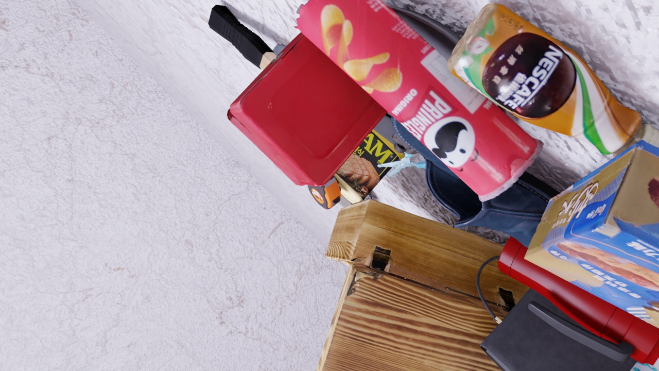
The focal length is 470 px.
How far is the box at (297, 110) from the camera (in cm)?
51.0
